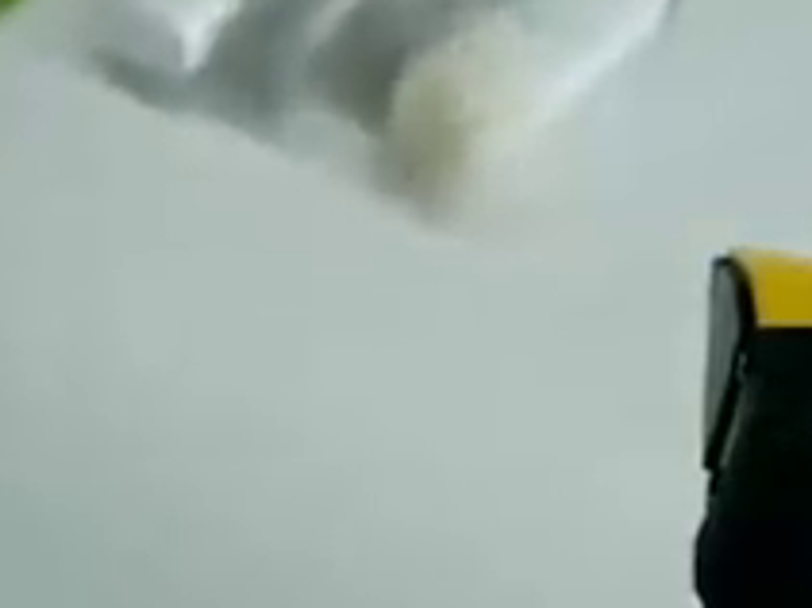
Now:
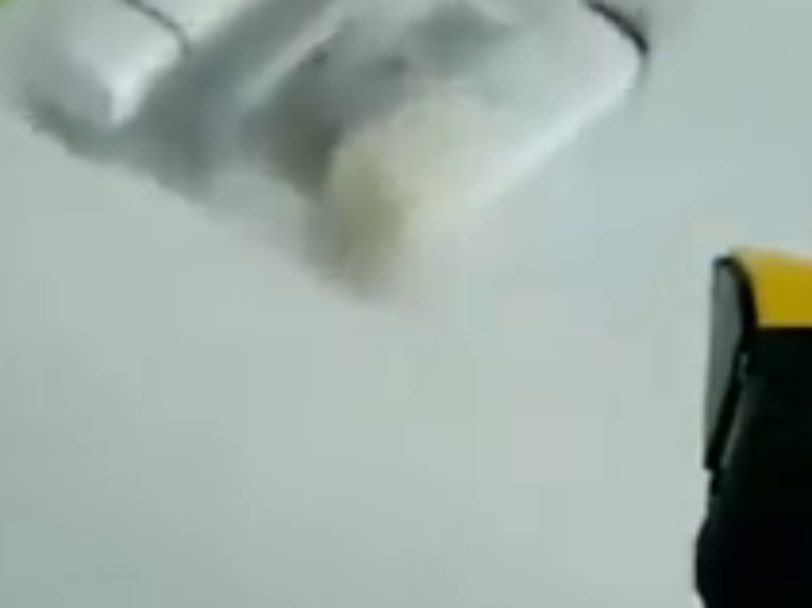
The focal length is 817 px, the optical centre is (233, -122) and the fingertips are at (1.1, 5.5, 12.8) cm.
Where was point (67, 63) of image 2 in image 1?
[136, 16]
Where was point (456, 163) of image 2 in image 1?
[508, 89]
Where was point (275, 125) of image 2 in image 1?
[338, 62]
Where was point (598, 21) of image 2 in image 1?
out of view
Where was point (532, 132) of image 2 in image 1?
[573, 58]
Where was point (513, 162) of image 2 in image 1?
[558, 87]
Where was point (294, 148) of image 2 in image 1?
[357, 84]
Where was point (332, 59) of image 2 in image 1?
out of view
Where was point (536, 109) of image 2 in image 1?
[577, 36]
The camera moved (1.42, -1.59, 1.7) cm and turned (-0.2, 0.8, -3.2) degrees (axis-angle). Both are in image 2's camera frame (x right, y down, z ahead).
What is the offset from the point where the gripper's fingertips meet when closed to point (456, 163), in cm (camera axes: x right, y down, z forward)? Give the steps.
Same point in image 1: (508, 89)
Lens distortion: too large to triangulate
Depth: about 22.0 cm
Right of the camera: about 6.4 cm
Down from the camera: about 8.2 cm
Offset = (right, down, depth) - fingertips = (6.4, 8.2, 22.0) - (1.1, 5.5, 12.8) = (5.3, 2.7, 9.2) cm
Between the fingers? no
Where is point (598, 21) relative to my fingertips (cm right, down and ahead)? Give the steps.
Same point in image 1: out of view, so can't triangulate
Depth: about 27.5 cm
Right of the camera: about 13.4 cm
Down from the camera: about 5.2 cm
Offset = (right, down, depth) - fingertips = (13.4, 5.2, 27.5) - (1.1, 5.5, 12.8) = (12.3, -0.3, 14.7) cm
Between the fingers? no
